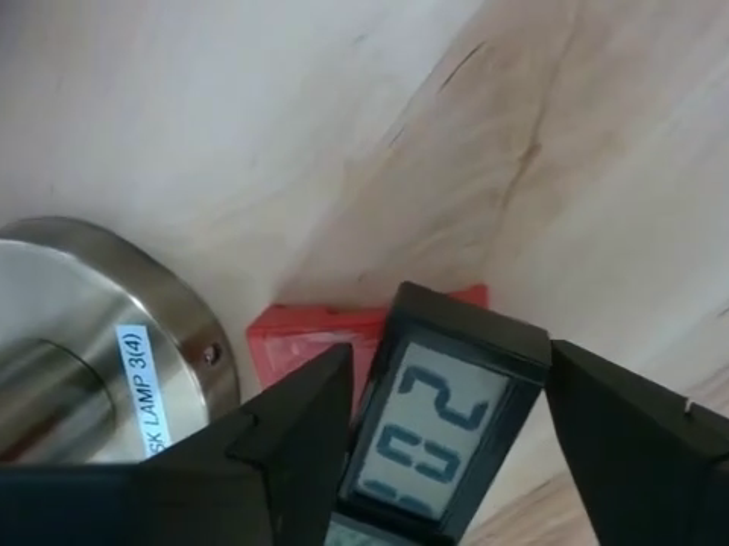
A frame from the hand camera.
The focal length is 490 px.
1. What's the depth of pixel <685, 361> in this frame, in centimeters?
~12.1 cm
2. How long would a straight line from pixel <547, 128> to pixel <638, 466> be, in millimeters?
~75 mm
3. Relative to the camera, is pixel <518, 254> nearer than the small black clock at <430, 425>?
No
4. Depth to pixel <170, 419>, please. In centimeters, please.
~15.2 cm
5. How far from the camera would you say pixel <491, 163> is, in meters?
~0.116 m
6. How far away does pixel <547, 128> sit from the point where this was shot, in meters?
~0.109 m
